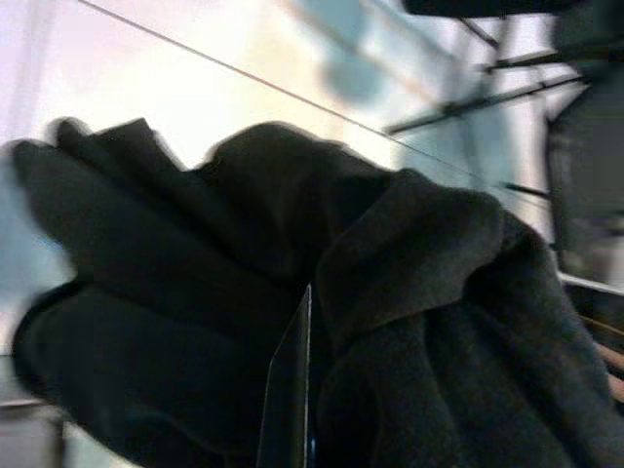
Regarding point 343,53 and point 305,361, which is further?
point 343,53

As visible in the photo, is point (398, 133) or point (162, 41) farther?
point (398, 133)

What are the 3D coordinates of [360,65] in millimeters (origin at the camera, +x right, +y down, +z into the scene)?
(100, -376, 884)

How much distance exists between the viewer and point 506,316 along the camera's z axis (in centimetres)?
7.3

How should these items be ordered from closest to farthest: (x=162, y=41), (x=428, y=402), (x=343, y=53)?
1. (x=428, y=402)
2. (x=162, y=41)
3. (x=343, y=53)

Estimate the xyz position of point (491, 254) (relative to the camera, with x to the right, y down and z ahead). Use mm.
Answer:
(33, 4, 73)

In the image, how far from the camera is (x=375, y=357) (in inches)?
2.50

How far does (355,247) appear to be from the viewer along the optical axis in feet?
0.249

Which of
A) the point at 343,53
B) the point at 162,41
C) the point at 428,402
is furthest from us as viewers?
the point at 343,53

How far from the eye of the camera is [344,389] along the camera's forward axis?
0.211 ft

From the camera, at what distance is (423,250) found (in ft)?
0.228

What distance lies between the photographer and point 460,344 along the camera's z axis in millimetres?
68

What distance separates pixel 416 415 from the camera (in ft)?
0.194

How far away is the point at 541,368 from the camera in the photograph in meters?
0.068

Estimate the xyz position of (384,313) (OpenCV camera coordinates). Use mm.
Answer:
(12, 13, 66)

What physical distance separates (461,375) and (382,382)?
1.4 cm

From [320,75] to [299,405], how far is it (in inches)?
33.83

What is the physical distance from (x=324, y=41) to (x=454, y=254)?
0.869 m

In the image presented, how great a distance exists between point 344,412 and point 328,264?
2.8 cm

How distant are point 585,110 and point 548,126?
0.225 ft

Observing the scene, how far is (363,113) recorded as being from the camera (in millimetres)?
903
